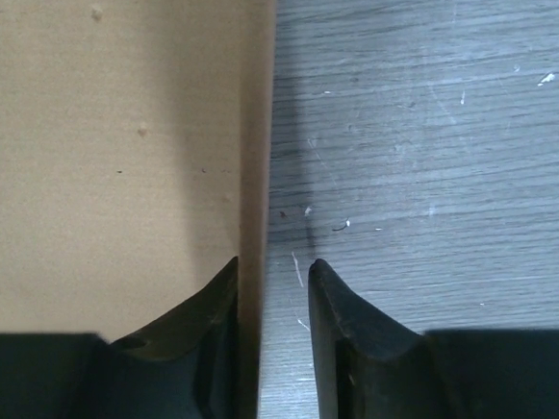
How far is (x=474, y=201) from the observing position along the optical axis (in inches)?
5.74

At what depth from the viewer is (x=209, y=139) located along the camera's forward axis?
0.138 m

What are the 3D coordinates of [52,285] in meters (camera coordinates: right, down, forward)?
(-0.089, 0.030, 0.163)

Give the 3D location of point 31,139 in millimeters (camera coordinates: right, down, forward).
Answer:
(-82, -23, 139)

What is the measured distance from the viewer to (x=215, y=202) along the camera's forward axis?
14.7cm

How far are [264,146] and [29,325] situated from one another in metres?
0.125

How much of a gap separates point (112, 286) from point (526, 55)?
6.51 inches

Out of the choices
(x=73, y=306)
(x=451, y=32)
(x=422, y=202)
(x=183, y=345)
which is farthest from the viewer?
(x=73, y=306)

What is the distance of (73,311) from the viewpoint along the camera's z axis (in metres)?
0.168

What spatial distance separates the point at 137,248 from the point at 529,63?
14.6 cm

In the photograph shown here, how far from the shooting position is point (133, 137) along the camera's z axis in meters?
0.138

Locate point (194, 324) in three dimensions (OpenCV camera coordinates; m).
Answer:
(-0.018, 0.024, 0.087)

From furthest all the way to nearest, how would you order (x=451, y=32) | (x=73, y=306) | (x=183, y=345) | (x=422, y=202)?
(x=73, y=306)
(x=422, y=202)
(x=451, y=32)
(x=183, y=345)

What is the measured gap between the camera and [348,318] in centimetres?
8.9

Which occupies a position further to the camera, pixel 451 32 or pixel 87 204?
pixel 87 204

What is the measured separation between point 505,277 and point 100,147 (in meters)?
0.155

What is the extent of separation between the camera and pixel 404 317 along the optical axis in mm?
167

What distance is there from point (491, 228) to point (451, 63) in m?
0.061

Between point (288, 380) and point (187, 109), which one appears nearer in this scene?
point (187, 109)

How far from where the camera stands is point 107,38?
0.125 meters

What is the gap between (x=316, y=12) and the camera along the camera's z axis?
4.83 inches

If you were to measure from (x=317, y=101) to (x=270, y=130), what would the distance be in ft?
0.057

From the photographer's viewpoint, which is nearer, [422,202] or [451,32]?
[451,32]
